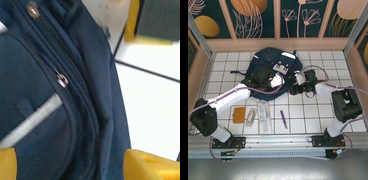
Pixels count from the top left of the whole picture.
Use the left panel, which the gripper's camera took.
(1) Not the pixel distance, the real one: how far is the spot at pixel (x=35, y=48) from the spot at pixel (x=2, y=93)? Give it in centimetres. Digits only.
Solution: 5.6
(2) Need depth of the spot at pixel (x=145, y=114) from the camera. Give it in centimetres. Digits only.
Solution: 23.5
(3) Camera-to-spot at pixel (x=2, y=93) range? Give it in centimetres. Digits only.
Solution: 20.5
